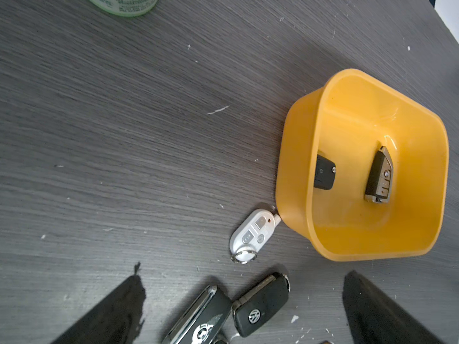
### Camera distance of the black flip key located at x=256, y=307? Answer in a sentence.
From the lens, the black flip key located at x=256, y=307 is about 210 mm away.

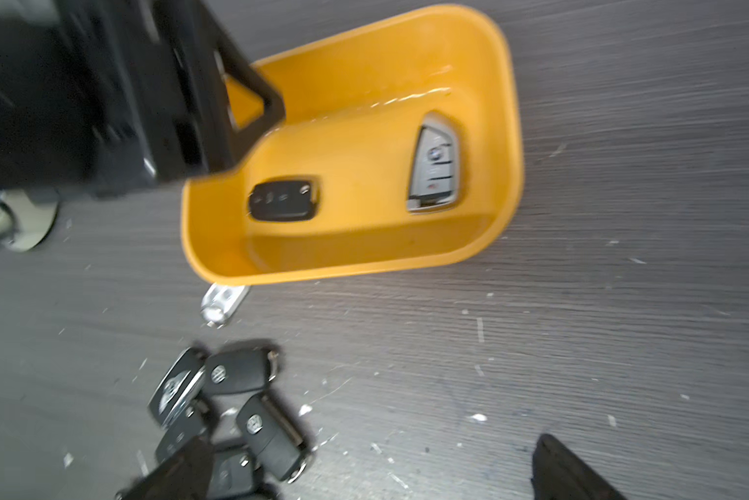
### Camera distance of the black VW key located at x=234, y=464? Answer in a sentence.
From the lens, the black VW key located at x=234, y=464 is about 270 mm away.

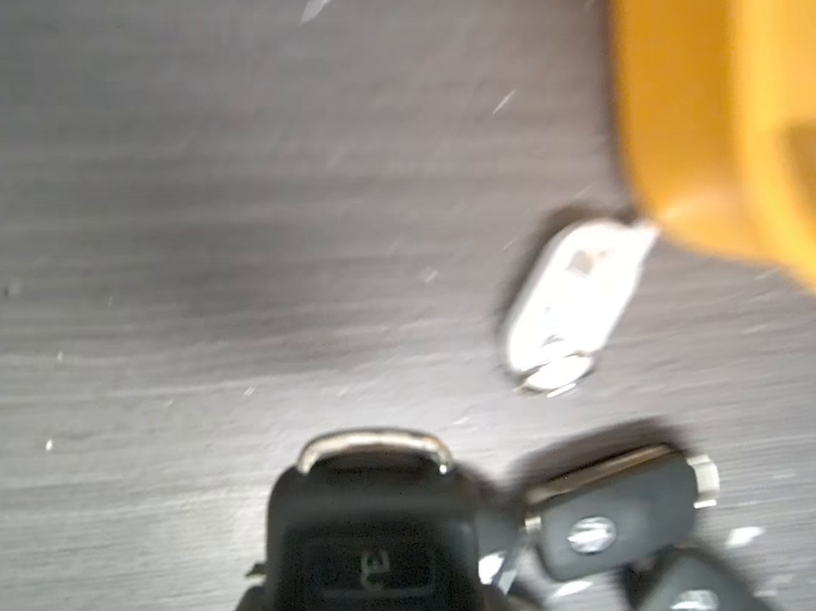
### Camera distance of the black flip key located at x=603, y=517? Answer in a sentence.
From the lens, the black flip key located at x=603, y=517 is about 173 mm away.

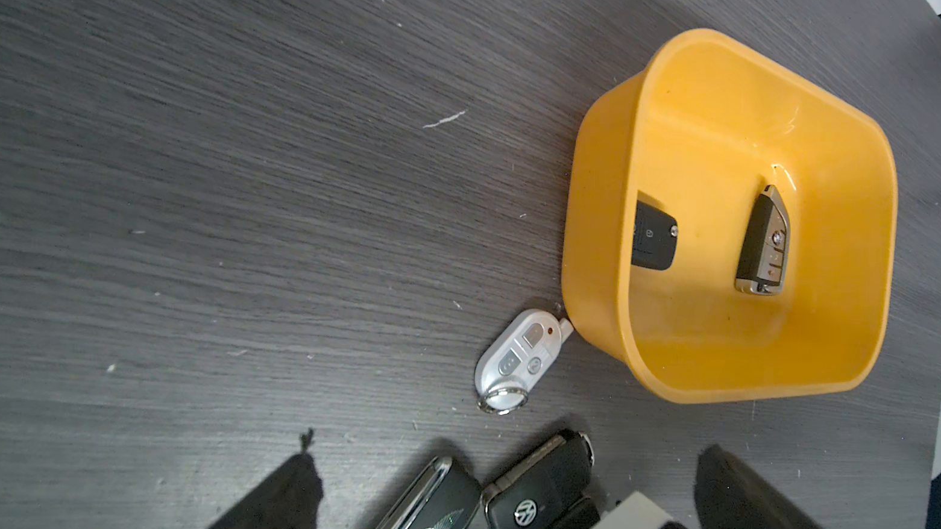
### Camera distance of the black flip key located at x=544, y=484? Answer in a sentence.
From the lens, the black flip key located at x=544, y=484 is about 212 mm away.

